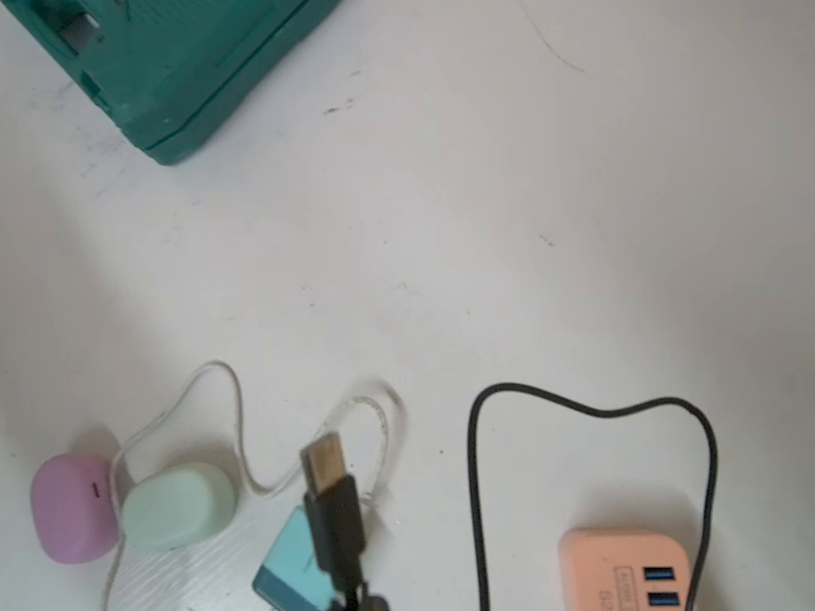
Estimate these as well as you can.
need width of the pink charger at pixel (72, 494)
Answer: 4.3 cm
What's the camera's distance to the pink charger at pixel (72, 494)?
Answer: 30.4 cm
